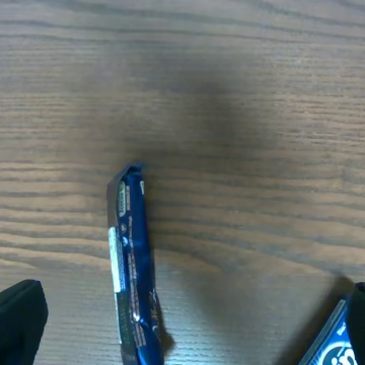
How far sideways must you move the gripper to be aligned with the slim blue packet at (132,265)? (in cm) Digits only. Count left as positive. 4
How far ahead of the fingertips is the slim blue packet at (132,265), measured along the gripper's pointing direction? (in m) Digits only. 0.10
